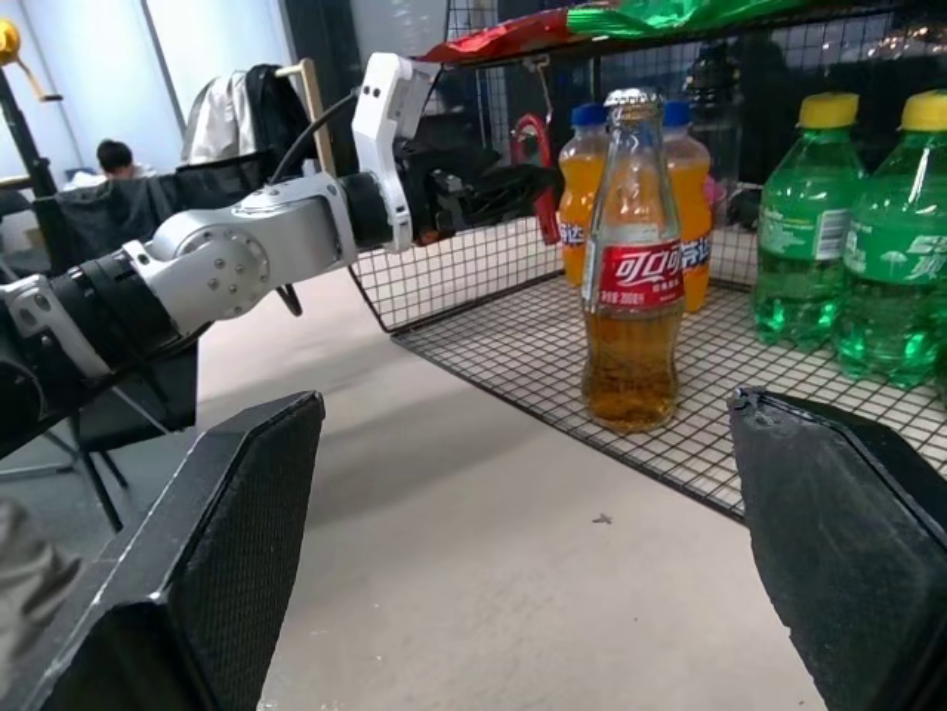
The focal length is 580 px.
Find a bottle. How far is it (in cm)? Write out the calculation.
Location: (632, 282)
Endpoints: (632, 89), (632, 430)
Apparent span = 430 - 89 = 341 px
True span: about 17.9 cm
Depth = focal length * true span / apparent span = 580 * 17.9 / 341 = 30.4 cm
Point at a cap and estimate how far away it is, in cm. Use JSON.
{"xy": [830, 110], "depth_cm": 33.1}
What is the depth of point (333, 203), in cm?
33.5
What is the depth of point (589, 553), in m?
0.26
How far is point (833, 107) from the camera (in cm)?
32.9
